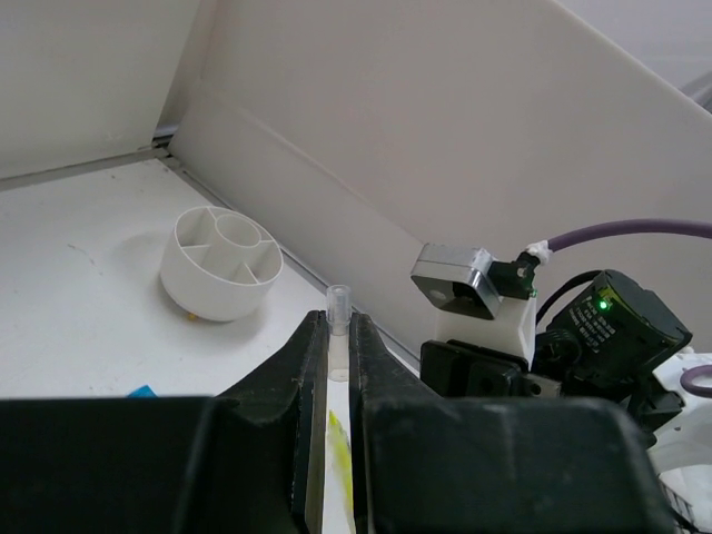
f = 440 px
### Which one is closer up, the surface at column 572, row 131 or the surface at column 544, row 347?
the surface at column 544, row 347

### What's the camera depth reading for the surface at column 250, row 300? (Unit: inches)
22.6 inches

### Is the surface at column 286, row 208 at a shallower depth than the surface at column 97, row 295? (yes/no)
no

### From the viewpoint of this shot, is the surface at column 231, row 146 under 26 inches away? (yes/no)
no

